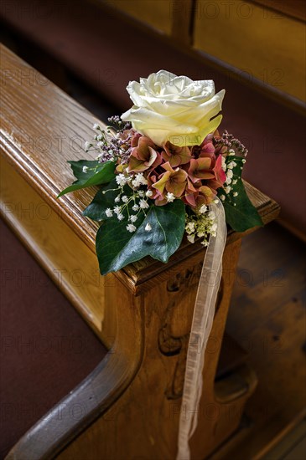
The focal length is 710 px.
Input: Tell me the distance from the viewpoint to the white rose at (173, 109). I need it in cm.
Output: 66.9 centimetres
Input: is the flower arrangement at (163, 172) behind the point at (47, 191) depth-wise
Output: no
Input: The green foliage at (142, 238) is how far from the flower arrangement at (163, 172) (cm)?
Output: 6.9 centimetres
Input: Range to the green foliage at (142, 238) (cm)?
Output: 70.3 centimetres
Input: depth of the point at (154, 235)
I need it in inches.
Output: 27.6 inches
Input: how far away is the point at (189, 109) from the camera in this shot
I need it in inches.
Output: 26.4 inches
